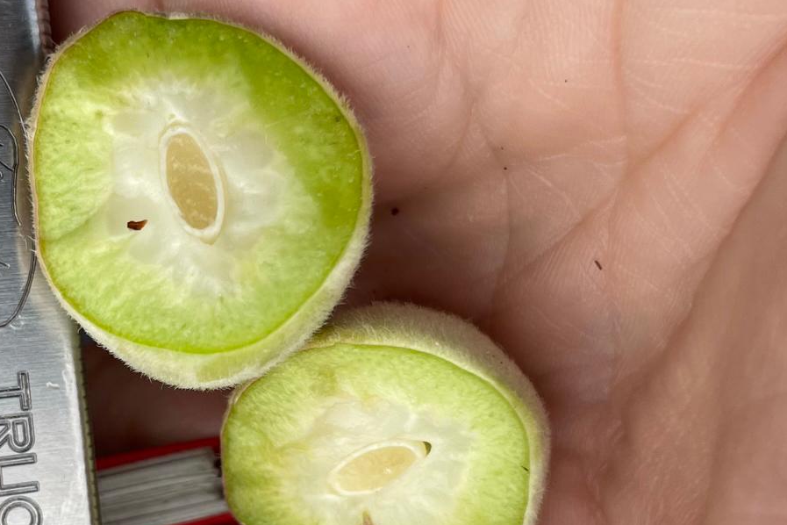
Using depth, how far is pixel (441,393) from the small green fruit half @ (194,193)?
about 0.026m
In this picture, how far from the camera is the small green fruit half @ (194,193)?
about 0.169m
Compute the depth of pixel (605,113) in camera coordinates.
about 0.171m
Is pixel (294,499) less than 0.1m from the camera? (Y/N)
N
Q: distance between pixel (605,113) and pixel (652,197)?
about 0.008m
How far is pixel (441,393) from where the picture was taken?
about 0.171m
